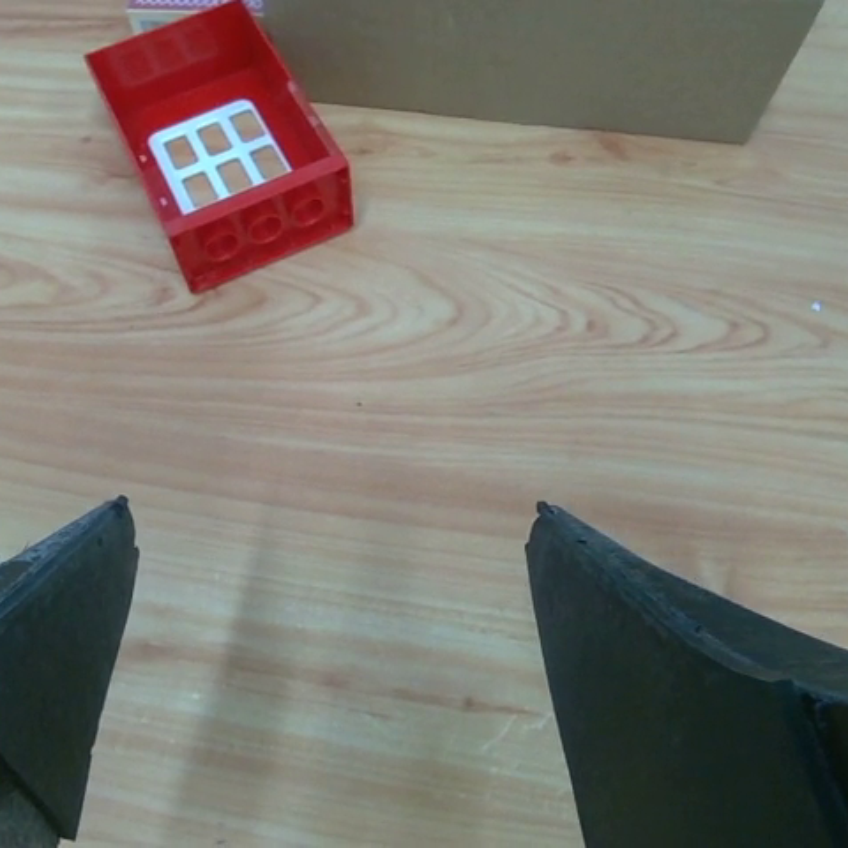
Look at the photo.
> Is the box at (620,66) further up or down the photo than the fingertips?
up
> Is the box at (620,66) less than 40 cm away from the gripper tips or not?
yes
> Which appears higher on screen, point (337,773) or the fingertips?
the fingertips
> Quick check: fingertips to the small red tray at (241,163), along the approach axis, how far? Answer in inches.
approx. 7.2 in
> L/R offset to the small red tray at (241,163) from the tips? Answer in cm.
left by 3.7 cm
